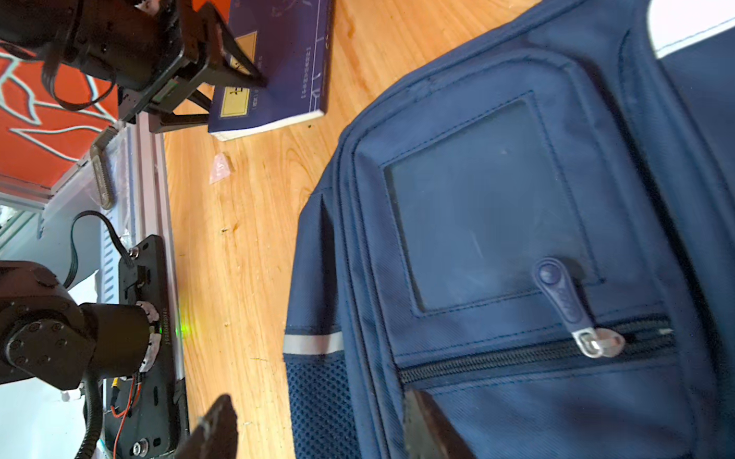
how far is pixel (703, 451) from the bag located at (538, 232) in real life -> 8.4 cm
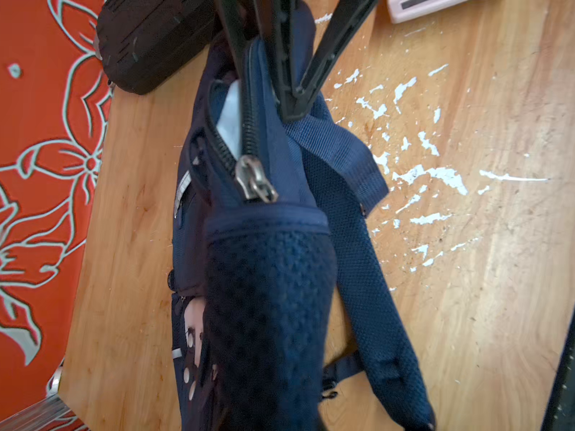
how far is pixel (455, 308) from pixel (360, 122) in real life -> 21.7 cm
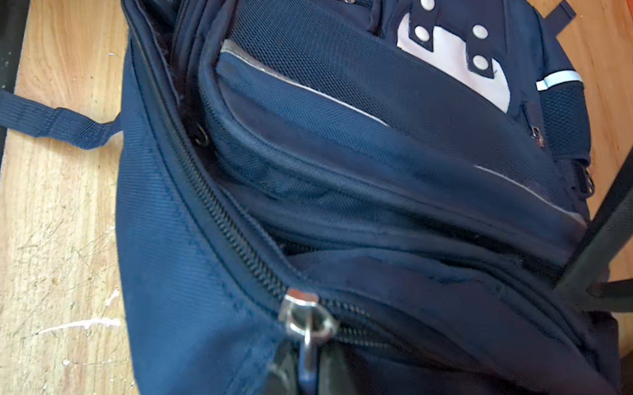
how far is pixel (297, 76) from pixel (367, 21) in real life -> 11.6 cm
